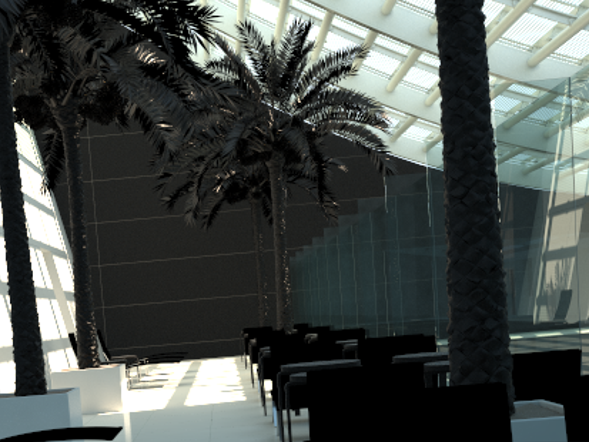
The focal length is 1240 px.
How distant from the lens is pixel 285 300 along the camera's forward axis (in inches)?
1001

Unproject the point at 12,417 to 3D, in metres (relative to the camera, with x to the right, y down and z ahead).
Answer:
(-2.65, 1.81, 11.46)

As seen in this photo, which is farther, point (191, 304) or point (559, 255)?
point (191, 304)

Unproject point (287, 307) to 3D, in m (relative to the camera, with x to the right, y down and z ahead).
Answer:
(-0.14, 1.73, 25.44)

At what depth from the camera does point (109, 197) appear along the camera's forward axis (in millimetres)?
36817

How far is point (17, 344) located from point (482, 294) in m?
6.68

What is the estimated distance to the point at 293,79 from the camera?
26.5 m

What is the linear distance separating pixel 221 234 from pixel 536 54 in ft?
48.2

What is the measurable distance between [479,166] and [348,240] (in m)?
13.7

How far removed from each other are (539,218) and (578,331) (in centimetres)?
82

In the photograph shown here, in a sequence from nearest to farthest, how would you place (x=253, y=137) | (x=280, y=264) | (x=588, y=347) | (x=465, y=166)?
(x=465, y=166) → (x=588, y=347) → (x=280, y=264) → (x=253, y=137)

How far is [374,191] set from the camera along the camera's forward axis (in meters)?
37.3

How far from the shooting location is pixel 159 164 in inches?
988

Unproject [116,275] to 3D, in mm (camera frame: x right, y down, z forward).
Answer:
(-5210, 1550, 36661)

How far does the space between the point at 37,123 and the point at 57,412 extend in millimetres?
7692

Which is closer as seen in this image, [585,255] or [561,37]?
[585,255]

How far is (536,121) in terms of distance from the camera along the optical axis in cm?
901

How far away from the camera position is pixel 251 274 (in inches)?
1452

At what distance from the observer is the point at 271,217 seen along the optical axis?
3571 cm

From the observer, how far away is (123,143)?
36942mm

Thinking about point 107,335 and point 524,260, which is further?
point 107,335

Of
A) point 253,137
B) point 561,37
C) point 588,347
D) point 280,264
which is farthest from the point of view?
point 253,137

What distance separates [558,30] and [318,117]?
457 cm
